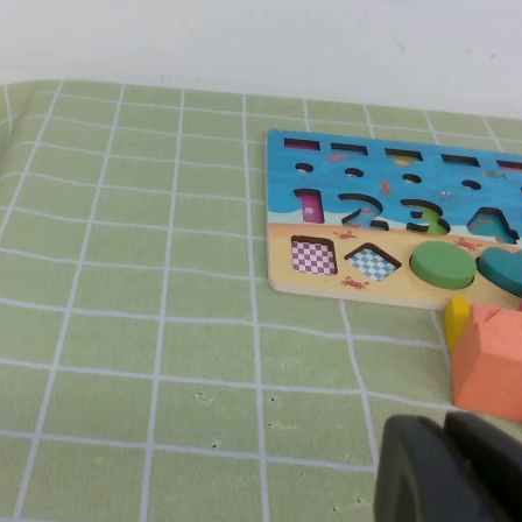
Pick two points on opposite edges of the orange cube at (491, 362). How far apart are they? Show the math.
Physical size ≈ 5.1 cm
Opposite edges: (491, 305), (491, 415)
Size in the image = 415 - 305 = 110 px
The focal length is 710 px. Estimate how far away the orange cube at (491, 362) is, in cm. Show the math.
Depth = focal length * physical size / size in the image = 710 * 5.1 / 110 = 32.9 cm
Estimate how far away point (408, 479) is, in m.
0.099
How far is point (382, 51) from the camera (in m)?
0.590
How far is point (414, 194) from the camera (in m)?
0.484
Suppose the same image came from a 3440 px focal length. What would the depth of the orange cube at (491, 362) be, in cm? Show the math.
Depth = focal length * physical size / size in the image = 3440 * 5.1 / 110 = 159.5 cm
